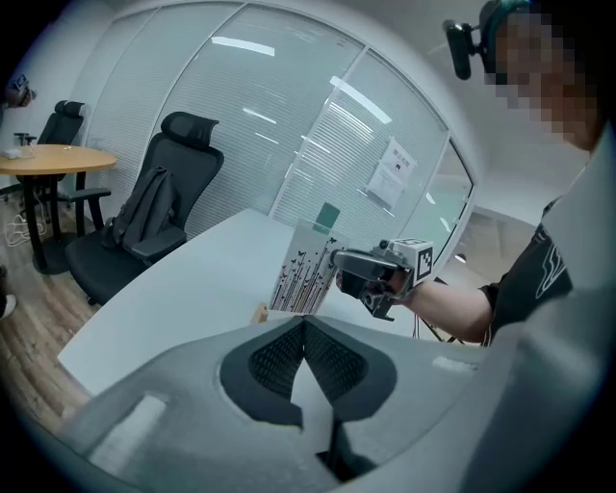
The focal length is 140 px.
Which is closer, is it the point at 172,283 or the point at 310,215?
the point at 172,283

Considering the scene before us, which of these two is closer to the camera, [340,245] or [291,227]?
[340,245]

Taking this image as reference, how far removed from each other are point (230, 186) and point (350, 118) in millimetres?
964

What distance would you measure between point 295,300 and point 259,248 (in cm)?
32.9

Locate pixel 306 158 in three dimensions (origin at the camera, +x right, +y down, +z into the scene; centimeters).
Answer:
(0.2, -57.2, 88.6)

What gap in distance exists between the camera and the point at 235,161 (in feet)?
2.709

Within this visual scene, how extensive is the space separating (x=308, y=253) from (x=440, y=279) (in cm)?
247.3

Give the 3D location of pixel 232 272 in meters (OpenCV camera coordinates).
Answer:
(-0.174, 0.068, 0.319)

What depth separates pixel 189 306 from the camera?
0.621ft

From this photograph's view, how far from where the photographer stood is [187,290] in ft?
0.697

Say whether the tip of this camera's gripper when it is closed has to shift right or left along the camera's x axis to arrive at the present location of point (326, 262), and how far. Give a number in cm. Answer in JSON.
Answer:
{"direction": "right", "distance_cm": 2.2}

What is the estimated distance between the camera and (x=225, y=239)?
43.5 cm

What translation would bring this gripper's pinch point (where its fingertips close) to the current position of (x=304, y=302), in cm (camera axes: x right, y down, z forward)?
(-1.0, 3.8, 10.7)

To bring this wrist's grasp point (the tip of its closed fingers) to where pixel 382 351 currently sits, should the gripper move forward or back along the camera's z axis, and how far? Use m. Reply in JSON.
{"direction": "back", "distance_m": 0.055}

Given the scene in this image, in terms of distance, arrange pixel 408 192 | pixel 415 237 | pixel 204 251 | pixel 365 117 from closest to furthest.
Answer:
pixel 204 251, pixel 365 117, pixel 408 192, pixel 415 237

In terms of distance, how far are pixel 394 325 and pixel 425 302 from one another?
294 mm

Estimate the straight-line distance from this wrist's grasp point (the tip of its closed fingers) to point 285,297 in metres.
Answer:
0.104

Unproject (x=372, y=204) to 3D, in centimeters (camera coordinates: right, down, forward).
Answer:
(51.9, -31.4, 107.0)

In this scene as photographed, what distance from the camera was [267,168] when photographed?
87.6cm

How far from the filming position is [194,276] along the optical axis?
0.247 metres

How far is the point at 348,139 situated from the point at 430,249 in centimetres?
100.3

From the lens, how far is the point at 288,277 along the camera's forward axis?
0.198 m

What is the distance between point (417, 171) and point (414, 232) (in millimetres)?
571

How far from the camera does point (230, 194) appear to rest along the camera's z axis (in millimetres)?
896

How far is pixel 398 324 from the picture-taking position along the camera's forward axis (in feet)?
1.477

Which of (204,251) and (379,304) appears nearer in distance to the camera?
(379,304)

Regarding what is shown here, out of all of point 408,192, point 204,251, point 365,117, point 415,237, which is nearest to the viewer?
point 204,251
